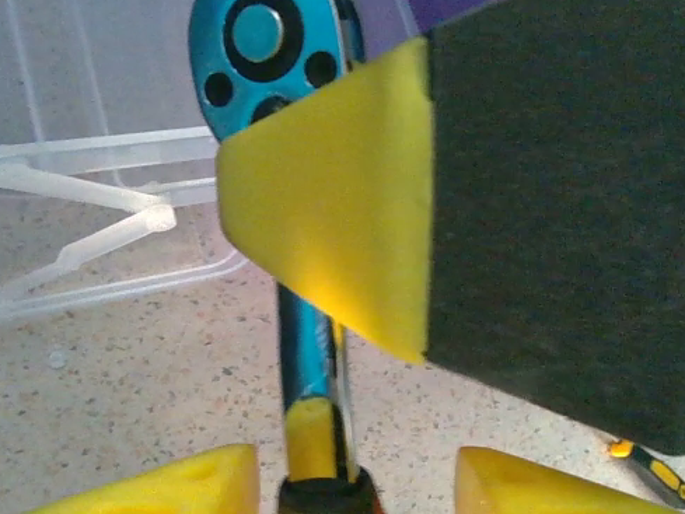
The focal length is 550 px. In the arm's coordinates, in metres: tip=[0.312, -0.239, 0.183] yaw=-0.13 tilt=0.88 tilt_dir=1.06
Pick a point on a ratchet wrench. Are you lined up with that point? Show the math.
Ratchet wrench: pixel (308, 359)
Spot straight below the gripper: (356, 475)
Error right in the picture ≈ -0.012 m
Error up in the picture ≈ 0.019 m
Picture right, in the arm's axes = (cos(yaw), sin(yaw)) = (cos(-0.13), sin(-0.13)) = (0.992, -0.130)
Picture up, in the arm's axes = (-sin(yaw), cos(yaw)) = (0.130, 0.992)
Move = error right × picture right + error up × picture up = -0.012 × (0.992, -0.130) + 0.019 × (0.130, 0.992) = (-0.009, 0.020) m
Target = tip + move = (0.312, -0.239) + (-0.009, 0.020) = (0.303, -0.219) m
Length of the move = √((-0.009)² + 0.020²) = 0.022 m
Lined up (within 0.02 m)? 0.022 ≥ 0.02, so no
